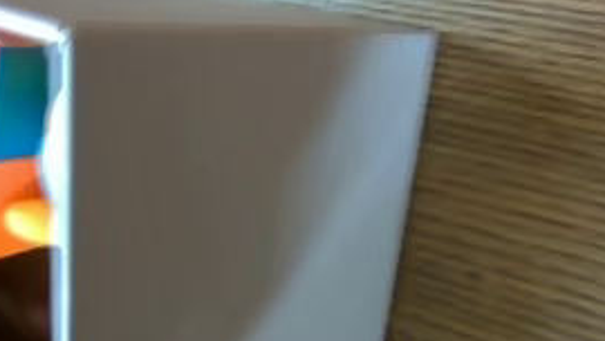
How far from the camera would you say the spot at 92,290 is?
around 3.3 inches
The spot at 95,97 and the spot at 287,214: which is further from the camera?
the spot at 287,214
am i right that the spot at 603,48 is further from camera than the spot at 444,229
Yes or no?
no
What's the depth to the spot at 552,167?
around 5.5 inches
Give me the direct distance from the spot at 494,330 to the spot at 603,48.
around 2.5 inches
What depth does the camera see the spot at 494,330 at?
around 6.0 inches
